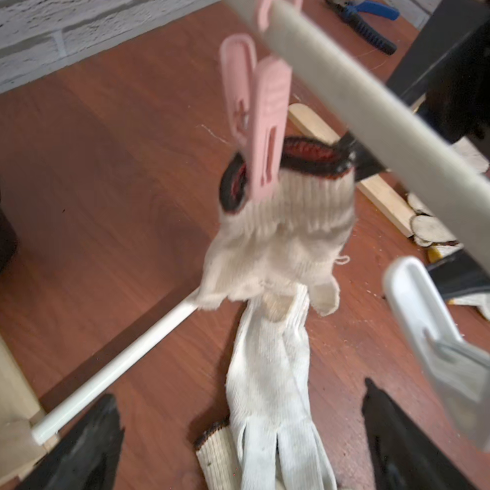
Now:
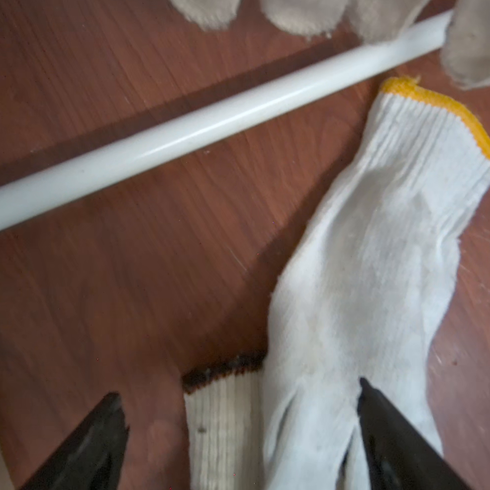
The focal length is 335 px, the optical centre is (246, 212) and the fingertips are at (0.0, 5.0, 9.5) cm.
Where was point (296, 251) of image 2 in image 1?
[232, 359]
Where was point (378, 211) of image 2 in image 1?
[261, 328]
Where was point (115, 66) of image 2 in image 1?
[125, 297]
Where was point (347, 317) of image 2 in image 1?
[261, 382]
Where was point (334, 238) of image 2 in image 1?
[247, 347]
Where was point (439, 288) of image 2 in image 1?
[301, 353]
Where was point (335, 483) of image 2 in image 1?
[274, 463]
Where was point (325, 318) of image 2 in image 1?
[252, 387]
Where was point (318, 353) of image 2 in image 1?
[252, 404]
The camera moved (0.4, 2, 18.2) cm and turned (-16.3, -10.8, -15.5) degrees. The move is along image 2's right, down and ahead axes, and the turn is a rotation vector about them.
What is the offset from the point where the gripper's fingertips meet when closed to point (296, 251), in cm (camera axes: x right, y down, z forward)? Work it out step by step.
Same point in image 1: (232, 359)
Lens distortion: small, but non-square pixels can throw off triangulation
Depth by eye ≈ 14.5 cm
Right of the camera = (x − centre x) × depth / focal length = (296 − 246) × 14.5 / 335 = 2.2 cm
Down from the camera = (y − centre y) × depth / focal length = (251 − 212) × 14.5 / 335 = 1.7 cm
From the fingertips = (right, down, depth) − fingertips = (2.2, 1.7, 14.5) − (0.0, 5.0, 9.5) = (2.2, -3.3, 5.0) cm
Between the fingers? no
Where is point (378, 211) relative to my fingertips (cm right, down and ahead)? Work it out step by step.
Same point in image 1: (261, 328)
Lens distortion: small, but non-square pixels can throw off triangulation
Depth by eye ≈ 14.0 cm
Right of the camera = (x − centre x) × depth / focal length = (378 − 246) × 14.0 / 335 = 5.5 cm
Down from the camera = (y − centre y) × depth / focal length = (211 − 212) × 14.0 / 335 = 0.0 cm
From the fingertips = (right, down, depth) − fingertips = (5.5, 0.0, 14.0) − (0.0, 5.0, 9.5) = (5.5, -5.0, 4.5) cm
Between the fingers? no
